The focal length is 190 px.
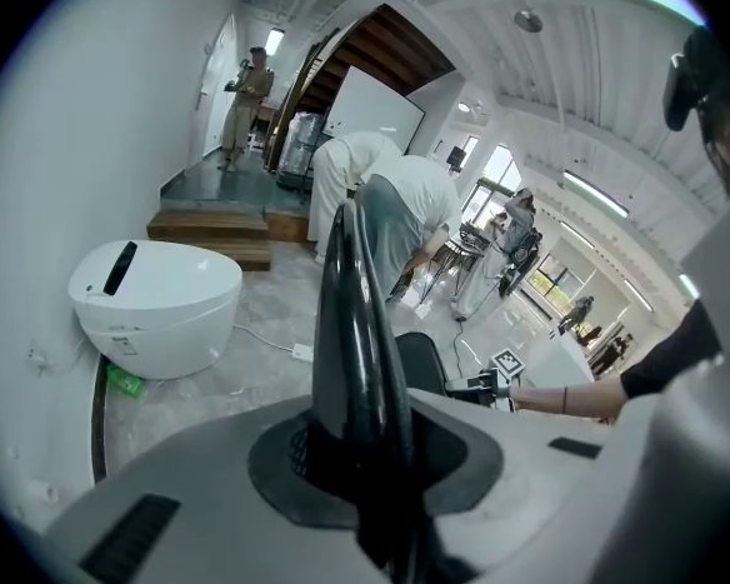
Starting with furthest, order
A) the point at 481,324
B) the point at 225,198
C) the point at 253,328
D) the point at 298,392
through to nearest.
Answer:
the point at 481,324 → the point at 225,198 → the point at 253,328 → the point at 298,392

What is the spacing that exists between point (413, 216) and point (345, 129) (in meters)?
1.76

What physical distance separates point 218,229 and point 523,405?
1.97 metres

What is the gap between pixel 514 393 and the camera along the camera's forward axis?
309 mm

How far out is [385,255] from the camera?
101.1 centimetres

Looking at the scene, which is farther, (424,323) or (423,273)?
(423,273)

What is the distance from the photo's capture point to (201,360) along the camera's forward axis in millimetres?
656

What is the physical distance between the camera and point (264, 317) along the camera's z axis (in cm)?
108.6

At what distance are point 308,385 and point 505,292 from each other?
7.869 feet

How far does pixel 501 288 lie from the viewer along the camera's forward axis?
2.03 meters

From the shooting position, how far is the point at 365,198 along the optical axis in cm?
94.4

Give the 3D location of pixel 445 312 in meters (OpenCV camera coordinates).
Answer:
(0.930, 0.230, 2.065)

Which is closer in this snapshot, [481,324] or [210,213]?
[210,213]

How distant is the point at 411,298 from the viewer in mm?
1986

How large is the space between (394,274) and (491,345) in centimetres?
171.2

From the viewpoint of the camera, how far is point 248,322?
39.93 inches

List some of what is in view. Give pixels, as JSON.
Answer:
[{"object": "toilet", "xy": [154, 303]}, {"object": "glossy backrest", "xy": [354, 310]}, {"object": "seat", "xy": [419, 359]}]

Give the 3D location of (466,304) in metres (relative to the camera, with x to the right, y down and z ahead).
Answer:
(1.213, 0.146, 2.078)
